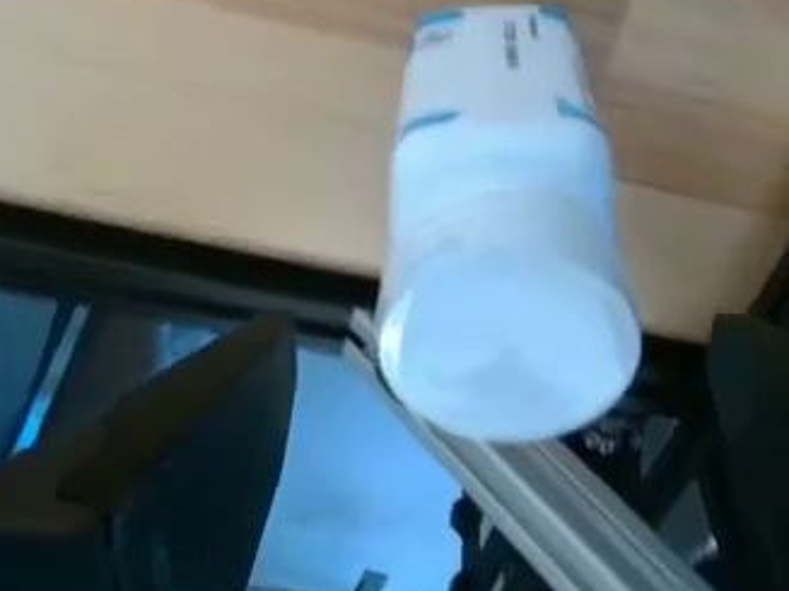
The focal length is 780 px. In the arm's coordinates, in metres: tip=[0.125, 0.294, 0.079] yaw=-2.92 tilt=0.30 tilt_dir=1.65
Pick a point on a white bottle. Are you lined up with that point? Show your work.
White bottle: at (507, 326)
Spot straight below the gripper: (513, 321)
Gap right in the picture ≈ 0.000 m
Gap up in the picture ≈ -0.001 m
Picture right, in the arm's axes = (cos(yaw), sin(yaw)) = (cos(-2.92), sin(-2.92)) = (-0.976, -0.220)
Picture up, in the arm's axes = (-sin(yaw), cos(yaw)) = (0.220, -0.976)
Move = gap right * picture right + gap up * picture up = 0.000 * (-0.976, -0.220) + (-0.001) * (0.220, -0.976) = (0.000, 0.001) m
Target = tip + move = (0.125, 0.294) + (0.000, 0.001) = (0.125, 0.295) m
Distance to move = sqrt(0.000^2 + 0.001^2) = 0.001 m
Lined up (within 0.02 m)? 0.001 < 0.02, so yes
